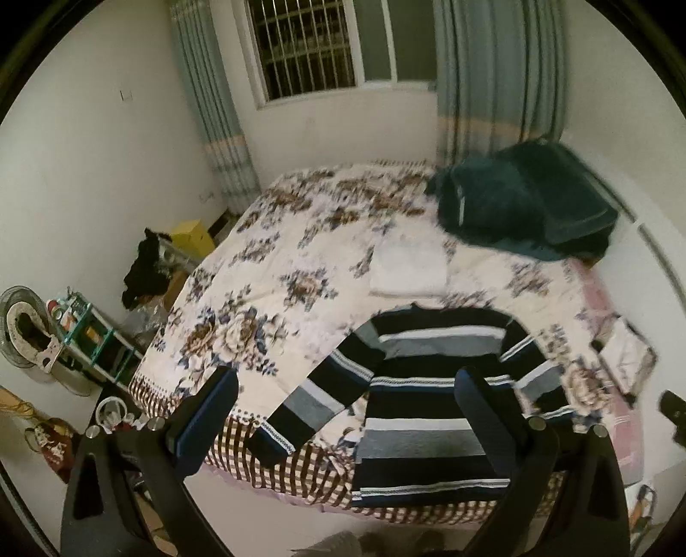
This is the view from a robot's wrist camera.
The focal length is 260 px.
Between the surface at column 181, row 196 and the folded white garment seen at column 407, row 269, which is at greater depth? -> surface at column 181, row 196
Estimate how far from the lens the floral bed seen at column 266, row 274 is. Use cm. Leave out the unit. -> 95.8
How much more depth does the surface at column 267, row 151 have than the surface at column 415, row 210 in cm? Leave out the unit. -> 104.8
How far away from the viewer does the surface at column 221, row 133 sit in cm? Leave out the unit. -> 189.5
